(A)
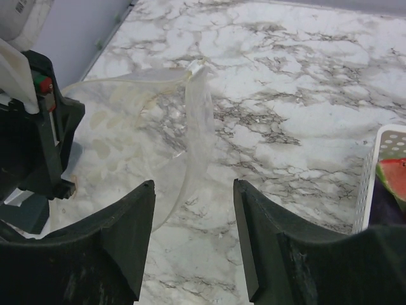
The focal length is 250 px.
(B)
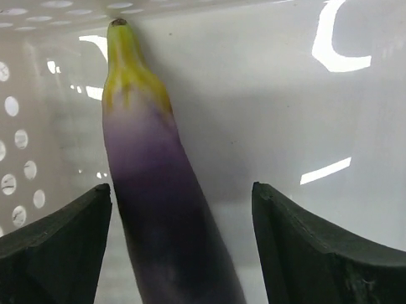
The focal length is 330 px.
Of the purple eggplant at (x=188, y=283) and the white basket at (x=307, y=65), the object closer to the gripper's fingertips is the purple eggplant.
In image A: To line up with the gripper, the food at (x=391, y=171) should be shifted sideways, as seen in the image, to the left.
